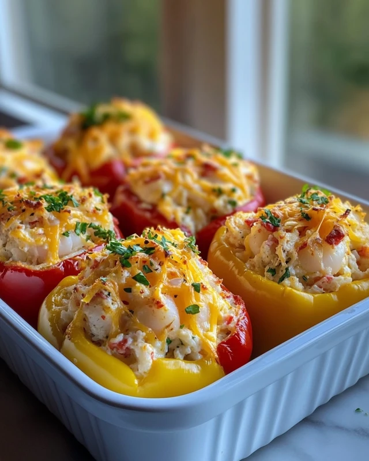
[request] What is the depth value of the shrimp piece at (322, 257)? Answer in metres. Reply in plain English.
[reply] The distance from the camera to the shrimp piece at (322, 257) comes out to 0.430 meters.
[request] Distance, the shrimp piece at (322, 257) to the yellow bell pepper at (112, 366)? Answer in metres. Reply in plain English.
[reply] The shrimp piece at (322, 257) and the yellow bell pepper at (112, 366) are 0.112 meters apart.
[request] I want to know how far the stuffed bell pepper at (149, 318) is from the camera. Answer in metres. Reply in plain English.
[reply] From where the picture was taken, the stuffed bell pepper at (149, 318) is about 0.397 meters away.
